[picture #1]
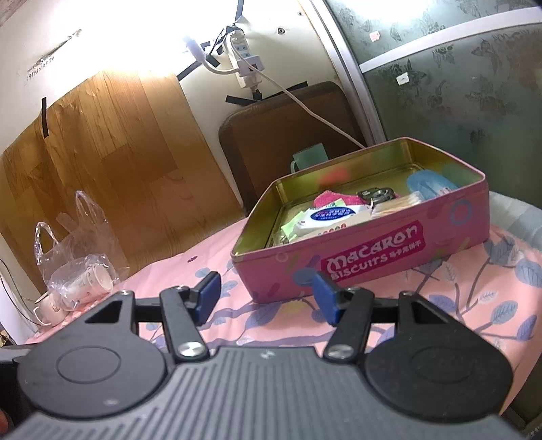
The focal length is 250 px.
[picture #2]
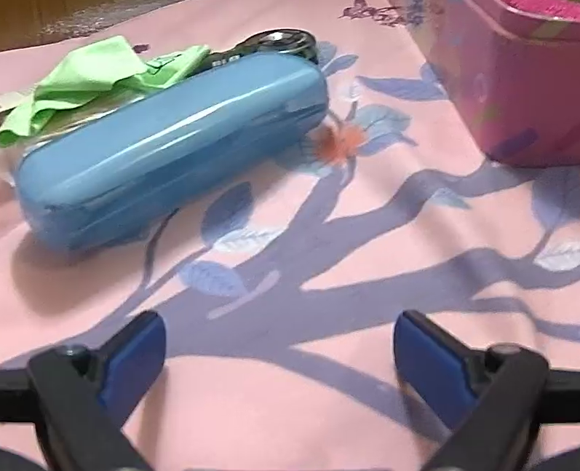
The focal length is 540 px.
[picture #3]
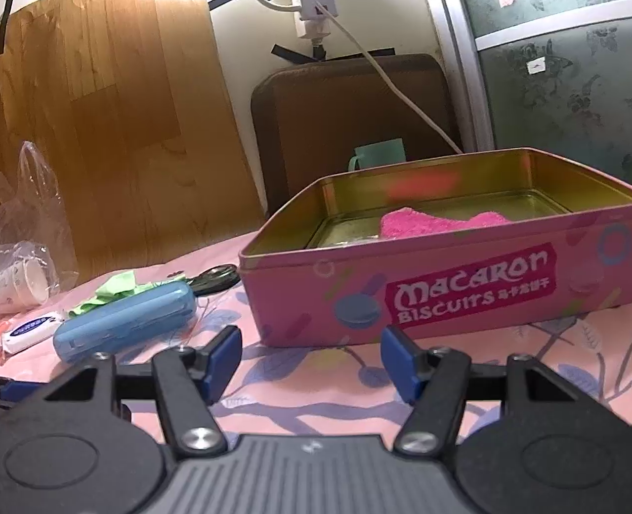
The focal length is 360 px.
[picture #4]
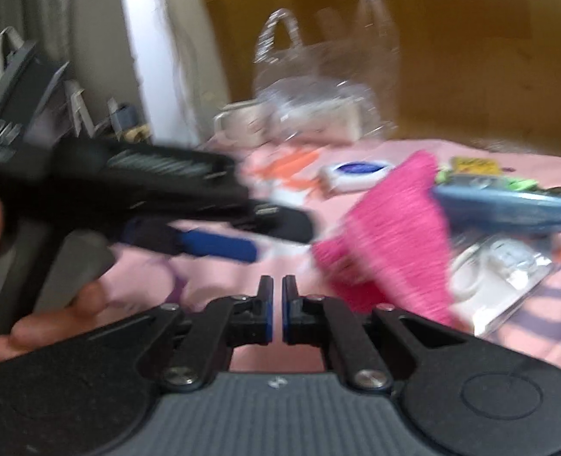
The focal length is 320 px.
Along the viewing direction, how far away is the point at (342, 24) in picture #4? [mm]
492
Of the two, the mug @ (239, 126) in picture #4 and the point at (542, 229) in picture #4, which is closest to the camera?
point at (542, 229) in picture #4
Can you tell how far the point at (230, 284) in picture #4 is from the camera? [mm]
261
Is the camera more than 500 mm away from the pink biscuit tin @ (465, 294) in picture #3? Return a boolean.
false
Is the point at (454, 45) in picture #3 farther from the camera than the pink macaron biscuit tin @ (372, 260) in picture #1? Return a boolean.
true
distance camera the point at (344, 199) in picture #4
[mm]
360
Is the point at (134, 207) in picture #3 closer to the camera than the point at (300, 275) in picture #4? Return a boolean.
false
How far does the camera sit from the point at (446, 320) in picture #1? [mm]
61
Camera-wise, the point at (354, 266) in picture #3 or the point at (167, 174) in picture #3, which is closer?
point at (354, 266) in picture #3
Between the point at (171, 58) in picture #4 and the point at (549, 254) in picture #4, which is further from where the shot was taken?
point at (171, 58) in picture #4
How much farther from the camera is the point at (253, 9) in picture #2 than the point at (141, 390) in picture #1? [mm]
367
